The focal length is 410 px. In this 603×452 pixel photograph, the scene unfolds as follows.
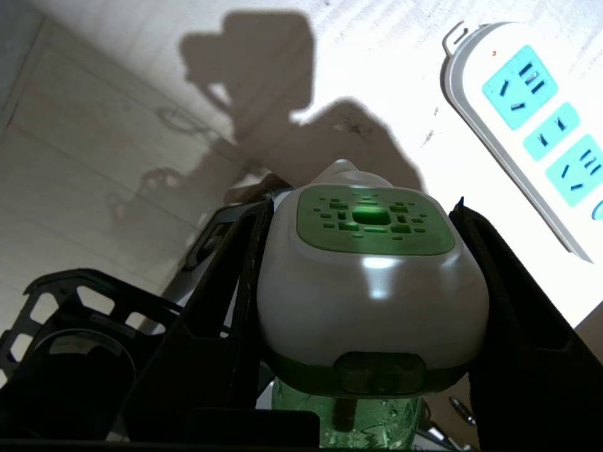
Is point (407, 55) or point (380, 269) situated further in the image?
point (407, 55)

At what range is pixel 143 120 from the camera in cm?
97.0

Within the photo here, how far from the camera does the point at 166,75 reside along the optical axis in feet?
0.786

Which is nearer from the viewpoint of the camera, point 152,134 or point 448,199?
point 448,199

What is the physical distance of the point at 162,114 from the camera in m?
0.965

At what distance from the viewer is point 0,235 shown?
3.537 ft

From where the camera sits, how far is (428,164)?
26.6 centimetres

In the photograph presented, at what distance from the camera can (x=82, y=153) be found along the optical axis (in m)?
0.997

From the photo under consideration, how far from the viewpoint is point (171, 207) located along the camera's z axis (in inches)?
41.31

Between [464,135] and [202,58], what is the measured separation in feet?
0.552

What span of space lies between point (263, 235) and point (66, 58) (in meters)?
1.027

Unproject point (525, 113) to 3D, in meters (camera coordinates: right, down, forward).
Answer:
(0.129, -0.065, 0.227)

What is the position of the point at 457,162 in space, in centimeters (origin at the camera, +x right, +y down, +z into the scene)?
(10.4, -4.2, 26.5)

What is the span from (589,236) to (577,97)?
0.306 feet

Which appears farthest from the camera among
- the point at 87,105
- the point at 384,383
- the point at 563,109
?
the point at 87,105

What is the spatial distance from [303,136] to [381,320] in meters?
0.200

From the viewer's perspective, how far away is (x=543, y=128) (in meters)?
0.230

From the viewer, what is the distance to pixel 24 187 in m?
1.024

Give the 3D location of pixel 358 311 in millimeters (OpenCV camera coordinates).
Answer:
(11, 16, 75)

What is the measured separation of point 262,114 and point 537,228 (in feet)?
0.683

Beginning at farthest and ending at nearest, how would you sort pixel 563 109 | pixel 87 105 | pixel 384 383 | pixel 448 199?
1. pixel 87 105
2. pixel 448 199
3. pixel 563 109
4. pixel 384 383

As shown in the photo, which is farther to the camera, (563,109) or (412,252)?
(563,109)

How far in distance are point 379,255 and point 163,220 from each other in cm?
104.6
